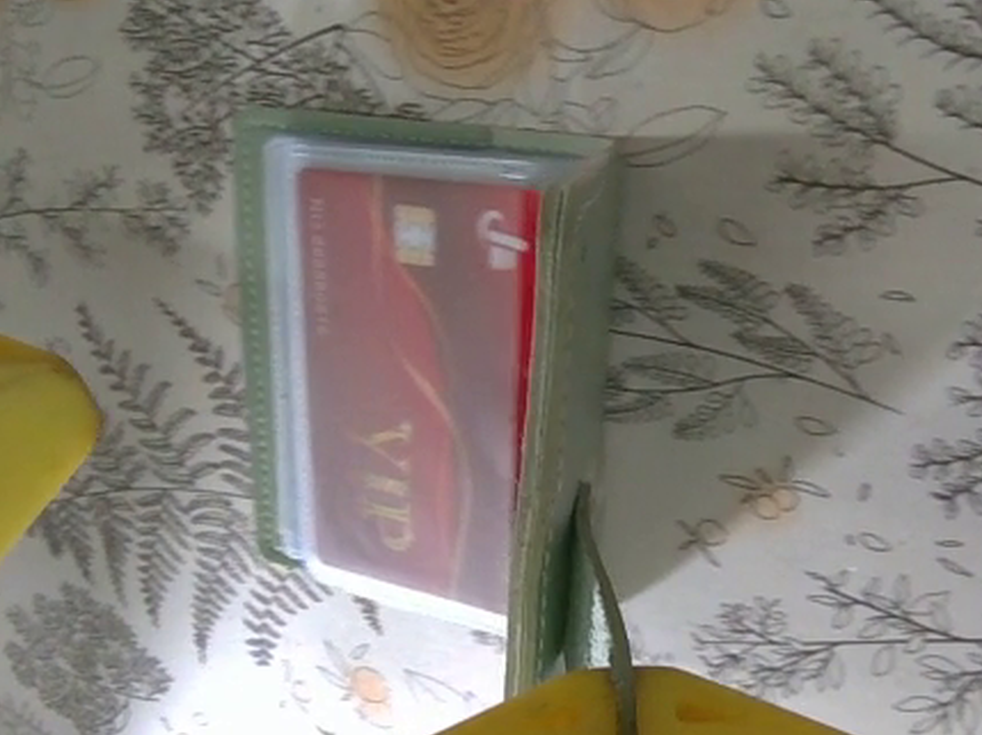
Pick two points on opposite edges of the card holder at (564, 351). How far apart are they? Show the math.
Actual size ≈ 10.0 cm
Opposite edges: (396, 608), (431, 124)
Size in the image = √((431 - 396)² + (608 - 124)²) = 485 px
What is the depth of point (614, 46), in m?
0.156
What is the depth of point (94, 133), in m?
0.211
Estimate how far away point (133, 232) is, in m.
0.215
